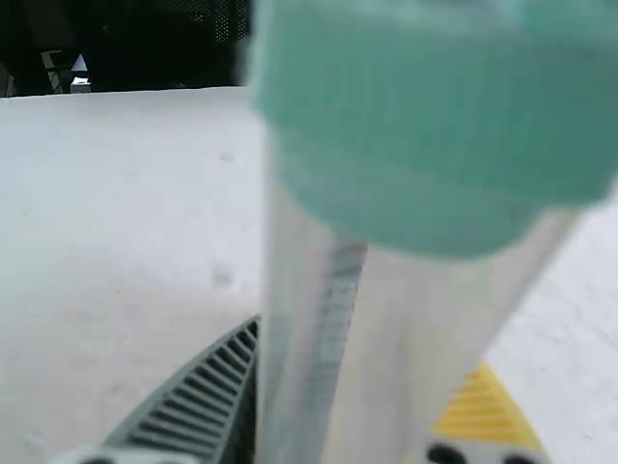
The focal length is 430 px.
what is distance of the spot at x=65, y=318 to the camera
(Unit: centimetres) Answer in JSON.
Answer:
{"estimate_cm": 24.9}
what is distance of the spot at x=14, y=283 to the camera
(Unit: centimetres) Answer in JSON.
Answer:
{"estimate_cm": 26.2}
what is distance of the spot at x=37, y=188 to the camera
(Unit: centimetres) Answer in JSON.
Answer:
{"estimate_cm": 32.0}
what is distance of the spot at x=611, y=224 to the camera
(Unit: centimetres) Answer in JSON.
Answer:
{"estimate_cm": 34.9}
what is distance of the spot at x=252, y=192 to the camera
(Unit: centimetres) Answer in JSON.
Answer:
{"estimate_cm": 33.7}
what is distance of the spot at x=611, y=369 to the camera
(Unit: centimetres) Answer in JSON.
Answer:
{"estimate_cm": 25.6}
